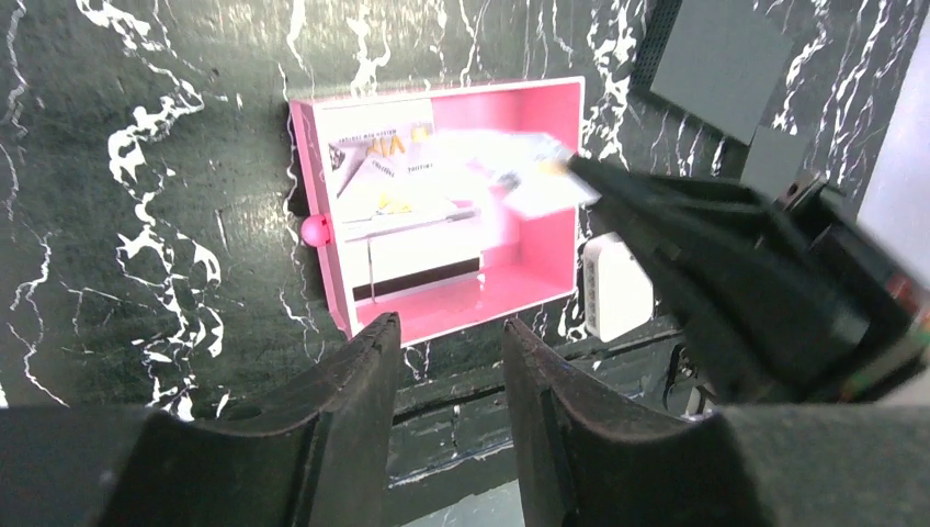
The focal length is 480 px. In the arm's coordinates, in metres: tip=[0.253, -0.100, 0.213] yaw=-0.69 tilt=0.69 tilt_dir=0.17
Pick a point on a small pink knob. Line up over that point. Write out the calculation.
Small pink knob: pixel (315, 230)
Spot straight below the gripper: (335, 220)
Gap right in the image ≈ -0.008 m
Gap up in the image ≈ -0.008 m
Image right, in the arm's axes = (cos(yaw), sin(yaw)) = (cos(-0.69), sin(-0.69)) = (0.771, -0.637)
Image up, in the arm's axes = (-sin(yaw), cos(yaw)) = (0.637, 0.771)
Move = gap right · image right + gap up · image up = -0.008 · (0.771, -0.637) + (-0.008) · (0.637, 0.771) = (-0.011, -0.001) m
Goal = tip + move = (0.253, -0.100) + (-0.011, -0.001) = (0.242, -0.101) m
Length of the move = √((-0.011)² + (-0.001)²) = 0.011 m
Lined up already (within 0.02 m)? 0.011 < 0.02, so yes
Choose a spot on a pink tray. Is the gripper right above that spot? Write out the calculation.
Pink tray: pixel (524, 277)
Spot straight below the gripper: (335, 220)
Gap right in the image ≈ 0.149 m
Gap up in the image ≈ -0.071 m
Image right, in the arm's axes = (cos(yaw), sin(yaw)) = (cos(-0.69), sin(-0.69)) = (0.771, -0.637)
Image up, in the arm's axes = (-sin(yaw), cos(yaw)) = (0.637, 0.771)
Move = gap right · image right + gap up · image up = 0.149 · (0.771, -0.637) + (-0.071) · (0.637, 0.771) = (0.070, -0.150) m
Goal = tip + move = (0.253, -0.100) + (0.070, -0.150) = (0.323, -0.250) m
Length of the move = √(0.070² + (-0.150)²) = 0.166 m
Lined up (within 0.02 m)? 0.166 ≥ 0.02, so no
